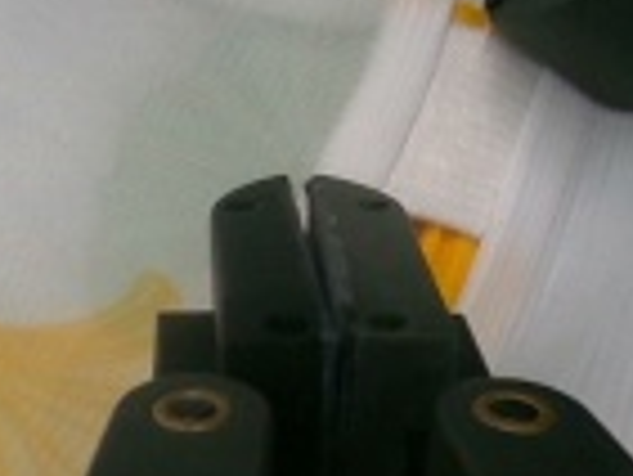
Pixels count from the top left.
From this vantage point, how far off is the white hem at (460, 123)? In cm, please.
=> 11.6 centimetres
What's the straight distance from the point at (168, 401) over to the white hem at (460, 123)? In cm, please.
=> 6.5 centimetres
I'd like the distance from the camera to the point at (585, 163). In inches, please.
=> 4.6 inches
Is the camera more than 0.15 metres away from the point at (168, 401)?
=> no
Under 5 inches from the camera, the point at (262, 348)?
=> yes
